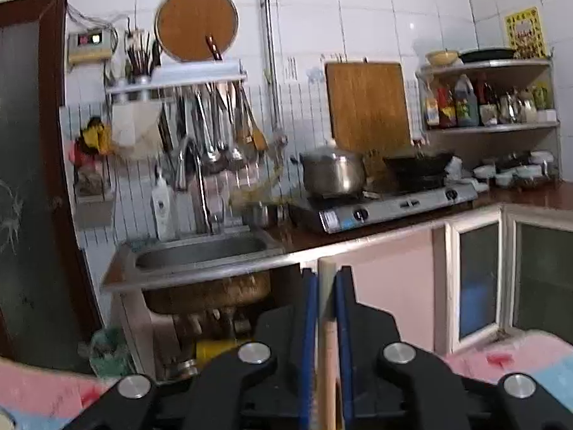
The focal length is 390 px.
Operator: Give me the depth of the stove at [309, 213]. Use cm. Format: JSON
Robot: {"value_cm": 139}
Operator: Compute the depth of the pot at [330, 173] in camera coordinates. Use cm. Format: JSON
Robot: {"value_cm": 142}
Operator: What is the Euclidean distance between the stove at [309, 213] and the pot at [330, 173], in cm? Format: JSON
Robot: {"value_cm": 16}
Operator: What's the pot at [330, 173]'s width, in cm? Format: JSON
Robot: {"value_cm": 23}
